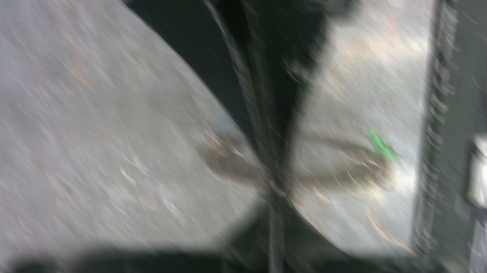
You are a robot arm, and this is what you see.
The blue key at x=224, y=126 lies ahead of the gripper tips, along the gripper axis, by 15.5 centimeters.
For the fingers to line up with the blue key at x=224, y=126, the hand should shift 6.0 centimeters left.
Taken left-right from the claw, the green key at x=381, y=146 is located 11.4 centimeters right.
